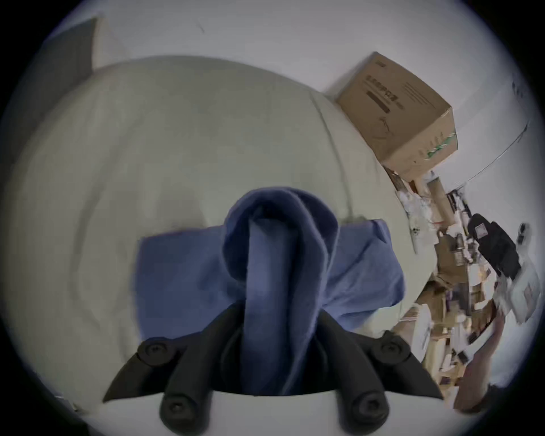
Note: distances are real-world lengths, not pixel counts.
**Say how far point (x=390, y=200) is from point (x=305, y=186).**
around 17.2 in

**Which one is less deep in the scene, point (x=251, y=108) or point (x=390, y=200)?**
point (x=251, y=108)

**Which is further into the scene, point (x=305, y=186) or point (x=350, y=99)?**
point (x=350, y=99)

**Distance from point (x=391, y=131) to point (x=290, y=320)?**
around 35.5 in

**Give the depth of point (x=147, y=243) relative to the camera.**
around 5.7 in

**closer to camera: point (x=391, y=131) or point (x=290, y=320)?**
point (x=290, y=320)

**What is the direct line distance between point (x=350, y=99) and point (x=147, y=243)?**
around 46.4 in

